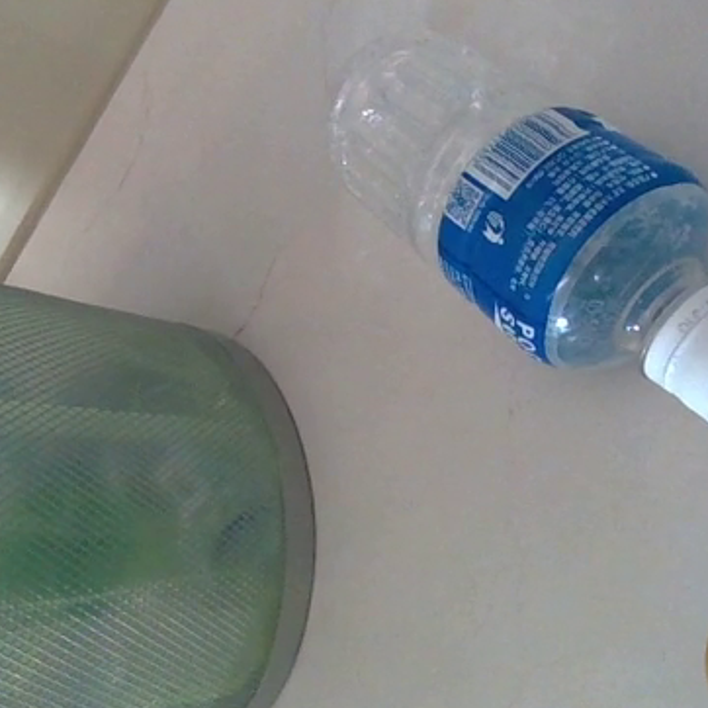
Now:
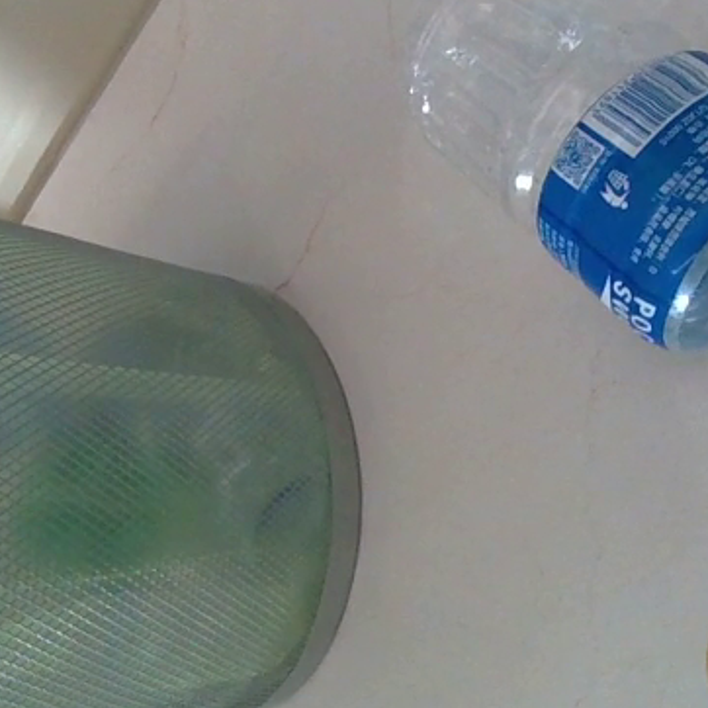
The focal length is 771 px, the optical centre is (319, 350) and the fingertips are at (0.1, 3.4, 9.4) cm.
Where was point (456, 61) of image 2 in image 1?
[368, 122]
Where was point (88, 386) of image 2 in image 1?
[56, 426]
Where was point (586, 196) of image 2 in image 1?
[471, 234]
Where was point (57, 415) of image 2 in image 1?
[27, 454]
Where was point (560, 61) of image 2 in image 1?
[448, 119]
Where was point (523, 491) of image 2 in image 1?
[453, 507]
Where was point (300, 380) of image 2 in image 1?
[253, 415]
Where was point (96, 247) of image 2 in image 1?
[65, 301]
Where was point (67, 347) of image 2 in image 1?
[35, 391]
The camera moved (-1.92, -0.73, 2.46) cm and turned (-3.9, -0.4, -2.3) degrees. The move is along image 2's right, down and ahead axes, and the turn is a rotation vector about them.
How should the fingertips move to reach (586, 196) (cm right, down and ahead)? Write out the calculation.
Match in image 1: (471, 234)
Lens distortion: small
With the camera's turn undone = (471, 234) rotated by (3.9, 0.4, 2.3) degrees = (484, 186)
Parallax in x = 484 - 586 = -102 px
Pixels from centre = 484 - 319 = 165 px
Depth = (focal length × move right - pixels from centre × move ahead) / parallax = (771 × (-1.92) - 165 × 2.46) / (-102) = (-1480.32 - 405.9) / (-102) = -1886.22 / (-102) = 18.5 cm
Right of the camera = (x - centre x) × depth / focal length = (586 - 319) × 18.5 / 771 = 6.4 cm
Down from the camera = (y - centre y) × depth / focal length = (196 - 350) × 18.5 / 771 = -3.7 cm
Offset = (right, down, depth) - fingertips = (6.4, -3.7, 18.5) - (0.1, 3.4, 9.4) = (6.3, -7.1, 9.1) cm
Between the fingers? no
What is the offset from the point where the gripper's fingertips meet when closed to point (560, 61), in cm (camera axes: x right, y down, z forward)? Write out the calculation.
Match in image 1: (448, 119)
Lens distortion: small
With the camera's turn undone = (448, 119) rotated by (3.9, 0.4, 2.3) degrees = (467, 66)
Parallax in x = 467 - 560 = -93 px
Pixels from centre = 467 - 319 = 148 px
Depth = (focal length × move right - pixels from centre × move ahead) / parallax = (771 × (-1.92) - 148 × 2.46) / (-93) = (-1480.32 - 364.08) / (-93) = -1844.4 / (-93) = 19.8 cm
Right of the camera = (x - centre x) × depth / focal length = (560 - 319) × 19.8 / 771 = 6.2 cm
Down from the camera = (y - centre y) × depth / focal length = (61 - 350) × 19.8 / 771 = -7.4 cm
Offset = (right, down, depth) - fingertips = (6.2, -7.4, 19.8) - (0.1, 3.4, 9.4) = (6.1, -10.8, 10.4) cm
Between the fingers? no
